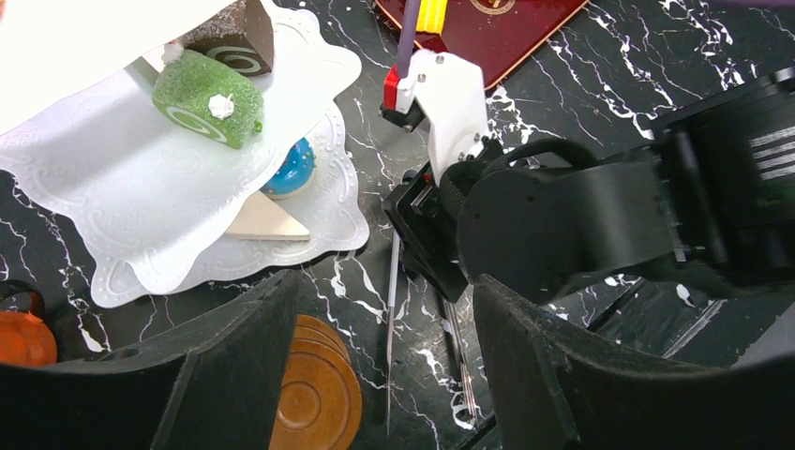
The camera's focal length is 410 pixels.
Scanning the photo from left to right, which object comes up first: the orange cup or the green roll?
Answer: the orange cup
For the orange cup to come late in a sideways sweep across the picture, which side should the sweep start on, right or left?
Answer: right
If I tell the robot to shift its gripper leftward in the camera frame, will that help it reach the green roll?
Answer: yes
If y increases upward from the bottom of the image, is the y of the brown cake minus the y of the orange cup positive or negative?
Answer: positive
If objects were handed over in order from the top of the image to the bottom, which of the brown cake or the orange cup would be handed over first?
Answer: the brown cake
